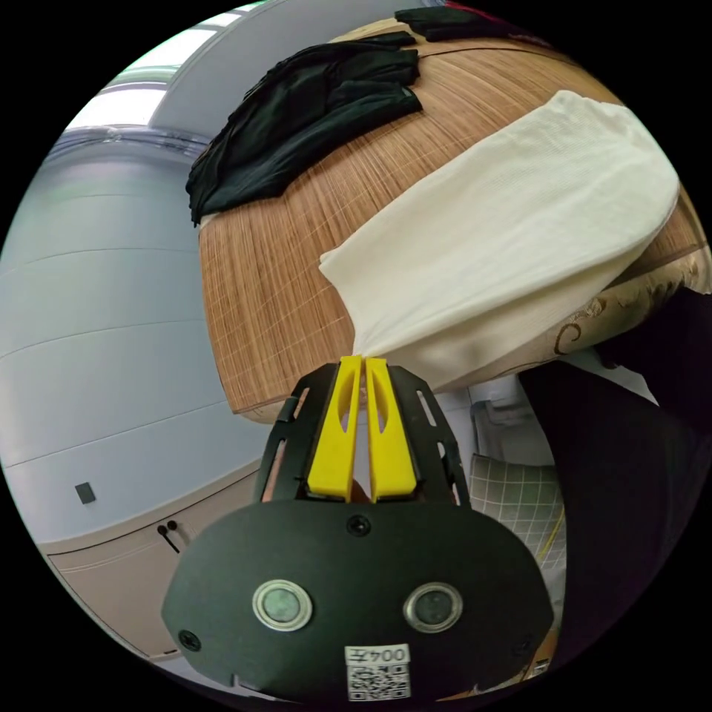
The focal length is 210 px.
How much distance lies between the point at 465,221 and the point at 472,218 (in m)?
0.012

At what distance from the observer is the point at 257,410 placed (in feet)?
1.884

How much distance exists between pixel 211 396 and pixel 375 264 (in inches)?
52.58

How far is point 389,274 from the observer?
305mm

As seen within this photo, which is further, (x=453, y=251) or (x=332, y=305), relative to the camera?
(x=332, y=305)

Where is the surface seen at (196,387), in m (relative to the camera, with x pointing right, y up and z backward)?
(-1.008, -0.150, -1.057)

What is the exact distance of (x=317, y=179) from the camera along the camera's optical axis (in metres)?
0.347

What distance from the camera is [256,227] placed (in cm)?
45.9

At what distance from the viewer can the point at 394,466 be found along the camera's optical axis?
0.221 feet

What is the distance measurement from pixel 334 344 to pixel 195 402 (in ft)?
3.891

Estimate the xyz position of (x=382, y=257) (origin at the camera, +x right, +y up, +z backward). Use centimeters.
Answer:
(3.8, 16.8, -30.7)

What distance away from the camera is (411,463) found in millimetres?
69

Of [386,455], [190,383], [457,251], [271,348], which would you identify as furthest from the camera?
[190,383]

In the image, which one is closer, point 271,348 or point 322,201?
point 322,201

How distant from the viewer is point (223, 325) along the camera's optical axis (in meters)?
0.567

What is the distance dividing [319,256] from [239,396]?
0.479 metres

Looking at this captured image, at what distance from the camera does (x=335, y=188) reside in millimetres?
331

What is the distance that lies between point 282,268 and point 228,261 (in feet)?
0.902

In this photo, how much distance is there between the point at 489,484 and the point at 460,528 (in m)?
0.462

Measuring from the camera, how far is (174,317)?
1000 millimetres

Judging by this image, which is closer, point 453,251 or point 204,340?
point 453,251

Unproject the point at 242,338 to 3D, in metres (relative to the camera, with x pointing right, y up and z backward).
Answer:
(-0.335, 0.071, -0.543)

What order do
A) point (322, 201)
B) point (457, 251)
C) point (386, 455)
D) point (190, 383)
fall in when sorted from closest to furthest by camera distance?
point (386, 455) < point (457, 251) < point (322, 201) < point (190, 383)
